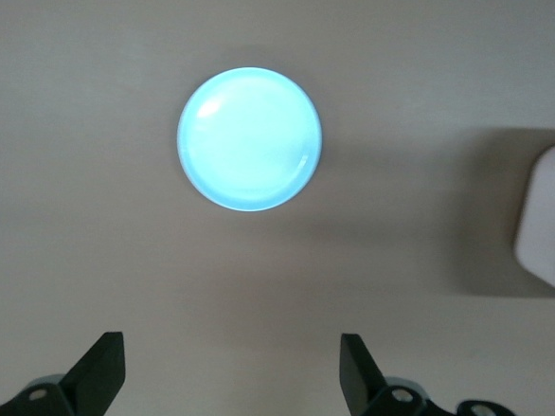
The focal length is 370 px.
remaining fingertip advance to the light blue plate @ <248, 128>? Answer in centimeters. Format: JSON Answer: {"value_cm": 33.9}
